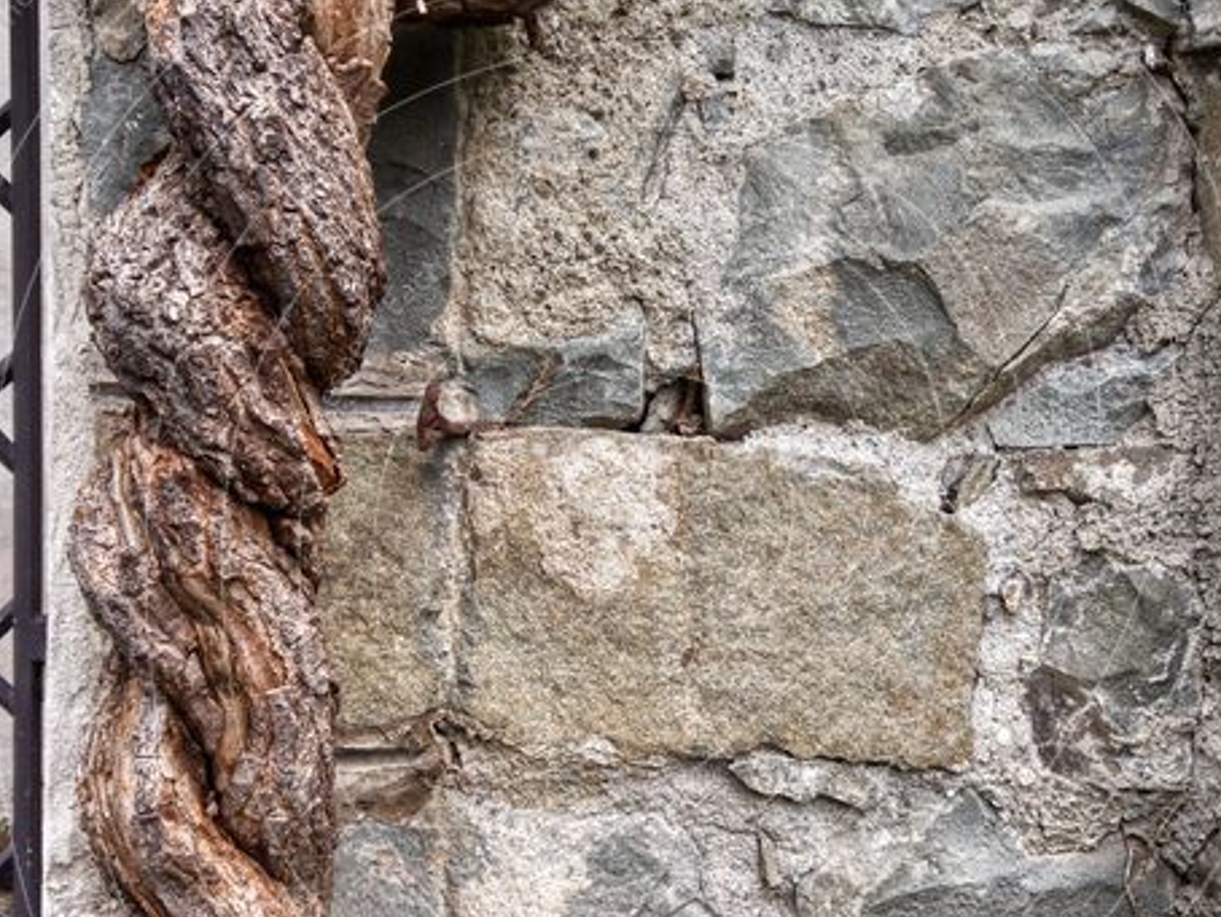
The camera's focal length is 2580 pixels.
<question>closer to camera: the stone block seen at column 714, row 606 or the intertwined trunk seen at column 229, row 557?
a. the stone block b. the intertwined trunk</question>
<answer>b.</answer>
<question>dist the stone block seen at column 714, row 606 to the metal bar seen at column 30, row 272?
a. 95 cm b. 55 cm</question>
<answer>b.</answer>
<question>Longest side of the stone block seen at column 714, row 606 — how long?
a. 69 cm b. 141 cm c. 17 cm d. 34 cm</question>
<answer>d.</answer>
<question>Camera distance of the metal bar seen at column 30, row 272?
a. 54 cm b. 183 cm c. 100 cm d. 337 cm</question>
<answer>b.</answer>
